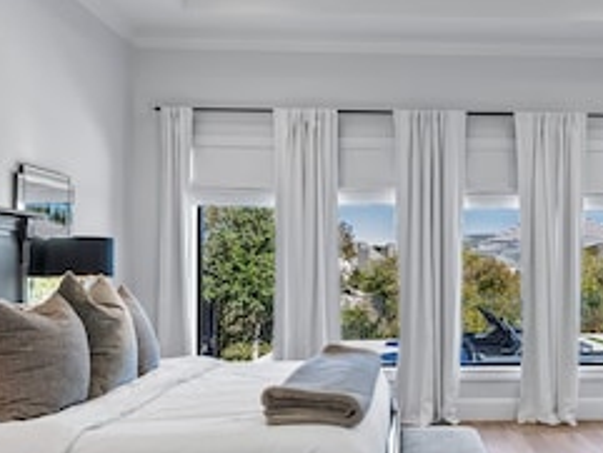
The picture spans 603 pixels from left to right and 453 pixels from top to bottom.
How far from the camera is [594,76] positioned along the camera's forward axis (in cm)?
599

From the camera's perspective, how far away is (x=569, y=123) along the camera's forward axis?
586cm

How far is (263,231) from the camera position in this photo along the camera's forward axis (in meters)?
6.39

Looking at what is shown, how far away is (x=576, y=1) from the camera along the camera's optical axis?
18.0 feet

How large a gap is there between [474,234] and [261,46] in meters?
2.36

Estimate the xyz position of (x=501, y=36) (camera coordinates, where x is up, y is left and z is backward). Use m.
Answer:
(1.55, -1.65, -5.84)

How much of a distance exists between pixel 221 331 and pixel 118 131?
5.97 ft

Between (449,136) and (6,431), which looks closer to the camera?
(6,431)

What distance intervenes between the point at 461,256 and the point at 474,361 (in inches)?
36.6

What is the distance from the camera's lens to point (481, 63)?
6101mm

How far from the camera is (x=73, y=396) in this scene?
2.86 metres

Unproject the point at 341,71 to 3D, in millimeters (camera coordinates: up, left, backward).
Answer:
(1288, -375, -6242)

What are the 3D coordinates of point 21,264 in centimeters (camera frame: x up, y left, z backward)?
(-23, 157, -461)

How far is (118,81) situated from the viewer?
623 cm

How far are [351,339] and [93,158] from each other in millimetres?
2449

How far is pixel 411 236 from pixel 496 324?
1.09m

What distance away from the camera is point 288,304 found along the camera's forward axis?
605cm

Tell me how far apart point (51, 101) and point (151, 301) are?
6.21 ft

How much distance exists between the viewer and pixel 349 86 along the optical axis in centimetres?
623

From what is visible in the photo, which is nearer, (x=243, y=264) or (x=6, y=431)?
(x=6, y=431)
